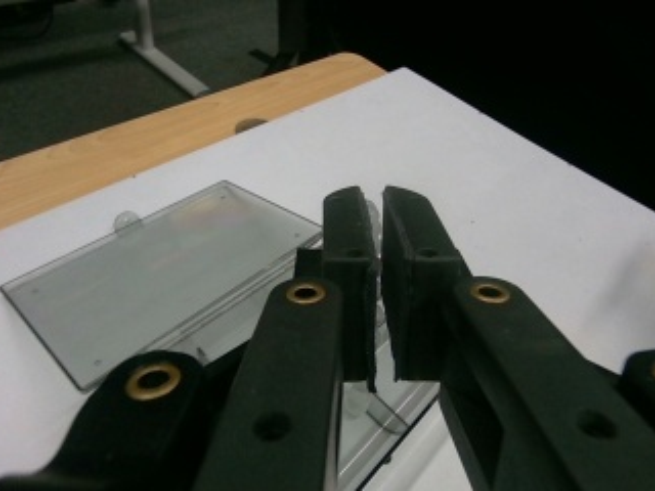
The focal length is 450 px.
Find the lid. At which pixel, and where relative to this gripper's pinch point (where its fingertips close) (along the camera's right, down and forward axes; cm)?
(162,266), offset (-12.9, 2.0, 22.4)

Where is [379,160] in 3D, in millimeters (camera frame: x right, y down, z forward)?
(55, -89, 463)

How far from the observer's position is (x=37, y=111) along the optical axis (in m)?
1.490

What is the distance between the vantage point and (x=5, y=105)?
1.487 meters

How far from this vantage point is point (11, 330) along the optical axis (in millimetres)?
287

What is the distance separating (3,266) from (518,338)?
14.05 inches

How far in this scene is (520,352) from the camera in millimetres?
61

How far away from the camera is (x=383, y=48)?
117.9cm

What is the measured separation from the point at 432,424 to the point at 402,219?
0.760ft

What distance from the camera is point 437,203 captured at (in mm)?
433

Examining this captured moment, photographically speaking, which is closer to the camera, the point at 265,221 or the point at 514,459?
the point at 514,459

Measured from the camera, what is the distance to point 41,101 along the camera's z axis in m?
1.526

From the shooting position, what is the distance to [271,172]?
424 mm

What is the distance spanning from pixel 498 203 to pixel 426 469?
278mm

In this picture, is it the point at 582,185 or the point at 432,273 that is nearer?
the point at 432,273

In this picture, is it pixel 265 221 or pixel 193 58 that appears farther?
pixel 193 58

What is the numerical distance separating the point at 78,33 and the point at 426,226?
222.8 cm

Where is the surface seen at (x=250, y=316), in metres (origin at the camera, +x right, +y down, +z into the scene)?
(-0.051, 0.047, 0.298)
